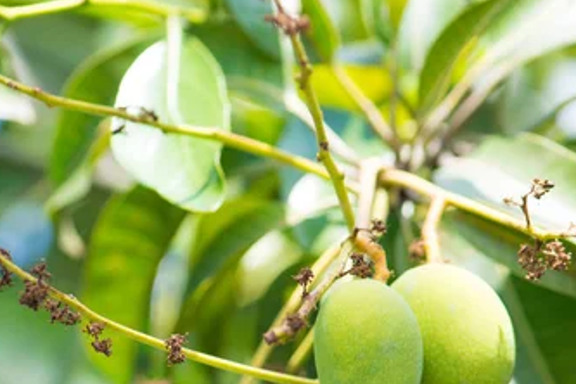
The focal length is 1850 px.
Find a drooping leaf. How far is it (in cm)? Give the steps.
Pixel: (127, 268)
Opposite edges: (109, 377), (140, 187)
Size in pixels = √((140 − 109)² + (377 − 187)²) = 193 px
Actual size ≈ 10.7 cm
Distance from the camera = focal length × actual size ÷ size in pixels = 1850 × 10.7 ÷ 193 = 102.6 cm
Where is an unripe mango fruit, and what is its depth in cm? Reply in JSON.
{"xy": [367, 357], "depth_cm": 69.0}
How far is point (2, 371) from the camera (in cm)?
138.7
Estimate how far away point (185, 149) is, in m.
0.836
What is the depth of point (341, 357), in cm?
69.7
